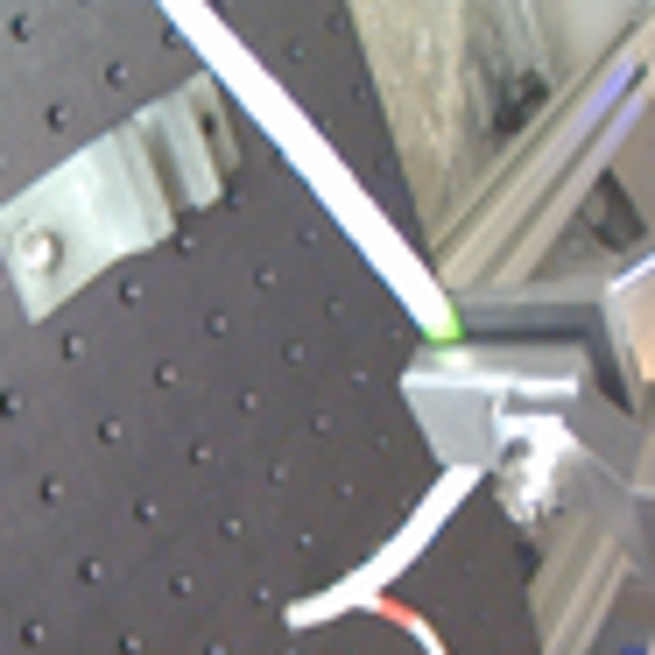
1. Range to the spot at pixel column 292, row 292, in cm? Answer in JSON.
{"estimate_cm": 28.3}
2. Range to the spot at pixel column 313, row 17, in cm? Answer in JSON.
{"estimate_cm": 29.2}
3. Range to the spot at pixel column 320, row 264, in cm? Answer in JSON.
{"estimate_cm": 29.2}
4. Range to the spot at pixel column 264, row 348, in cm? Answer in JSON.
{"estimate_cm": 27.5}
